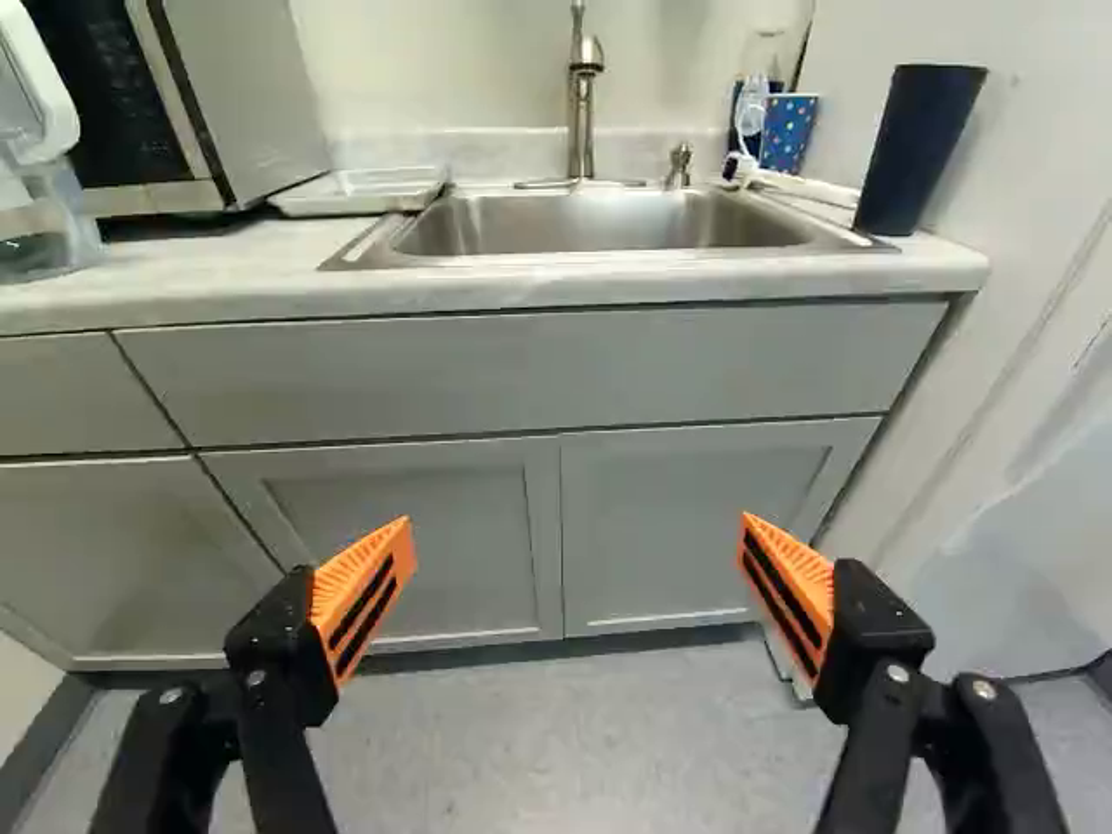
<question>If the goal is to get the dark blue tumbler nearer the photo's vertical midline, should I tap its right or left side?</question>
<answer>right</answer>
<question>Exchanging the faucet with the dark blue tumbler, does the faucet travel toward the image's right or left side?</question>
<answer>right</answer>
